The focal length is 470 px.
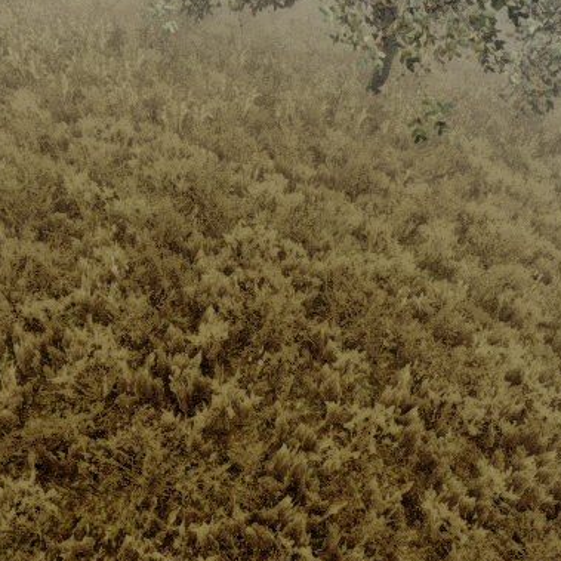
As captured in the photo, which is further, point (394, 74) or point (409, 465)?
point (394, 74)

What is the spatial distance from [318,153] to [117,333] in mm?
5369

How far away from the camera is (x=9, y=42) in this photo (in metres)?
8.51

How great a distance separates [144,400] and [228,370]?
799 millimetres

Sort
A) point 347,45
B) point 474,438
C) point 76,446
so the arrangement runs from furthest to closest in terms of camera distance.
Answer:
point 347,45
point 474,438
point 76,446

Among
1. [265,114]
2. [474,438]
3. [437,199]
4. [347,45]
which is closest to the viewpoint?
[474,438]

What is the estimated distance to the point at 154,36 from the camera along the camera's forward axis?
1056 cm

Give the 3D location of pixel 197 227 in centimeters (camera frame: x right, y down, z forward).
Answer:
(-97, -63, 581)

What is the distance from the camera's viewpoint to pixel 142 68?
8.93m

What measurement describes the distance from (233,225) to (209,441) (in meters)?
2.92

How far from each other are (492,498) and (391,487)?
3.44 feet

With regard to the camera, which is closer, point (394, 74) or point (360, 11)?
point (360, 11)

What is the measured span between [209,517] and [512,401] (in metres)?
2.85

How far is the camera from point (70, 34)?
954 cm

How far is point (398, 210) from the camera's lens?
6.37 meters

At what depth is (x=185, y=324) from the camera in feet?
16.2

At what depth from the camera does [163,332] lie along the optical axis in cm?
482

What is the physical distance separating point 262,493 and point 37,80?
7.54 meters

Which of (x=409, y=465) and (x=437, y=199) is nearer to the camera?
(x=409, y=465)

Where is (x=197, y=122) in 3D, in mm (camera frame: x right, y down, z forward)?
(-1270, -2482, 7713)

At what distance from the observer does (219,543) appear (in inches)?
132

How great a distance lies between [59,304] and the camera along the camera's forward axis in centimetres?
444

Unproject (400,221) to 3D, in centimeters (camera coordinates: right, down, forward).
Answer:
(162, -79, 626)
